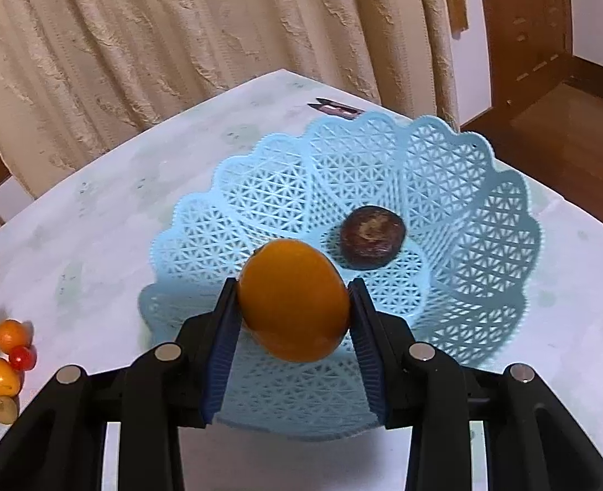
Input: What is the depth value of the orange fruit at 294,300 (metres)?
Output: 0.103
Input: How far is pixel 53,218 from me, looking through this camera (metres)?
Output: 0.428
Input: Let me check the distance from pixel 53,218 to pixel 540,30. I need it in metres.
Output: 2.107
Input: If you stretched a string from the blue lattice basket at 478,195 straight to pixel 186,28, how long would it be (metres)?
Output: 0.638
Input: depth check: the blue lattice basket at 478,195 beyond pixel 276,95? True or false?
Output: False.
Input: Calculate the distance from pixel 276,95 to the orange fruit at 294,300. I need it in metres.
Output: 0.424
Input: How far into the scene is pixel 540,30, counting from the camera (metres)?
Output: 1.185
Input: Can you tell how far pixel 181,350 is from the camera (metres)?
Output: 0.079
